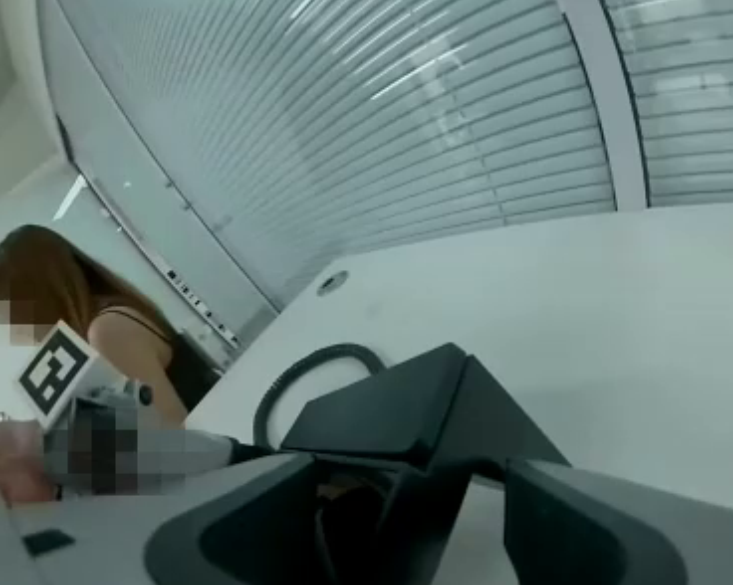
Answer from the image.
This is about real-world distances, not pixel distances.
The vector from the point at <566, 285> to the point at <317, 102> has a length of 427 mm.
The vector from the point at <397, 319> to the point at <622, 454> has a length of 244 mm.
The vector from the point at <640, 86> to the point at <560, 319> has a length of 234 mm.
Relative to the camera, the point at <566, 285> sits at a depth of 221 mm.
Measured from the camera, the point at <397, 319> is 326 mm away.
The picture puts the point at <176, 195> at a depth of 926 mm.
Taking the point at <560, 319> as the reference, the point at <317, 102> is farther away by 227 mm.
